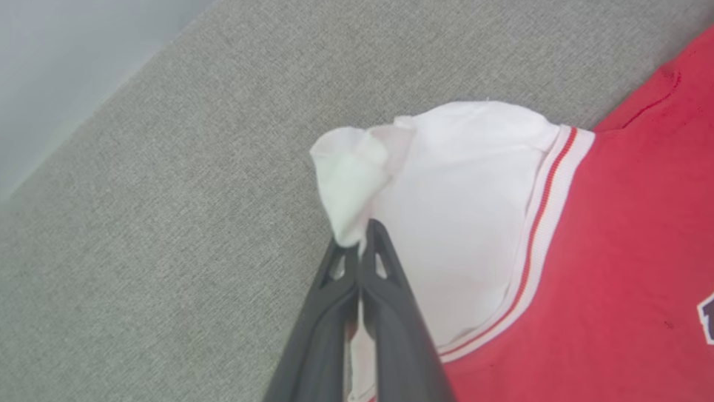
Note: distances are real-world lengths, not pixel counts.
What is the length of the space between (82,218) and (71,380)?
0.091 metres

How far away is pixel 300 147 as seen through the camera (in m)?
0.206

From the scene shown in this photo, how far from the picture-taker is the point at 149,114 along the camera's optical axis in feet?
0.748

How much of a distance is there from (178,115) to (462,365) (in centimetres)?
21.2

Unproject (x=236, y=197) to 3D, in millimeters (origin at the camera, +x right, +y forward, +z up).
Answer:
(-67, 206, 2)

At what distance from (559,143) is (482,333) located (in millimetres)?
105

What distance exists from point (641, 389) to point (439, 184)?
0.461ft

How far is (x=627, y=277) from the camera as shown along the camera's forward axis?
173 millimetres

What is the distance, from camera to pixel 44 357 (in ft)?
0.667

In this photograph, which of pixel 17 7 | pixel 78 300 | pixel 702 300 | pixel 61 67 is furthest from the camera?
pixel 61 67

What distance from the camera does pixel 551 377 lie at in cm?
16.8

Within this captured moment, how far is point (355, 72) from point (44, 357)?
239 mm

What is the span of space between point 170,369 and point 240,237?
0.077 metres

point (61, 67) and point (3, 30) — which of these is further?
point (61, 67)

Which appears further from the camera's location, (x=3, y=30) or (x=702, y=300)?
(x=3, y=30)

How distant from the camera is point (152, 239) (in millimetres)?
208

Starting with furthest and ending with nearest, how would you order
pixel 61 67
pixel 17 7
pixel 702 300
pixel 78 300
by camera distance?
pixel 61 67 → pixel 17 7 → pixel 78 300 → pixel 702 300

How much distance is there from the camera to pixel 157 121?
0.225 metres

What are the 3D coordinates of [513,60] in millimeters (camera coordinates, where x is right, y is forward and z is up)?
(89, 201, 80)

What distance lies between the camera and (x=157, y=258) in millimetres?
205

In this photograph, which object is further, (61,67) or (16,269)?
(61,67)

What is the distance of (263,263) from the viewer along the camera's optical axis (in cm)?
19.6

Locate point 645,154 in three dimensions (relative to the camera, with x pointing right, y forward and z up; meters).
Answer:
(0.153, 0.181, 0.025)
